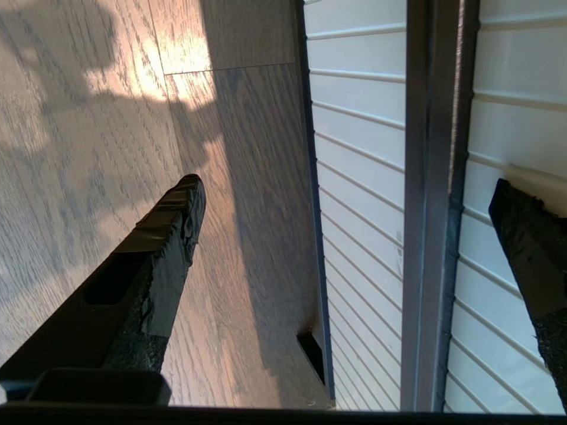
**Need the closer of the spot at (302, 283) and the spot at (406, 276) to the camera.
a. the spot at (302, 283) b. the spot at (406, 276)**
b

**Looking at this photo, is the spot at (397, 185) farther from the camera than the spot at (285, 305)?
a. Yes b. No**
b

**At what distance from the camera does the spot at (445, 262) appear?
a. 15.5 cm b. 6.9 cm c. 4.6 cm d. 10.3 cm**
a

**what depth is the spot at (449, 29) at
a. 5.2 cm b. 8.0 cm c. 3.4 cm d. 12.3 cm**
d

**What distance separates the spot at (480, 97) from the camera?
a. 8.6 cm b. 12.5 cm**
b

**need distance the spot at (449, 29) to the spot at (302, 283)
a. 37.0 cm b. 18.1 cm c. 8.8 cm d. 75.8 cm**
a

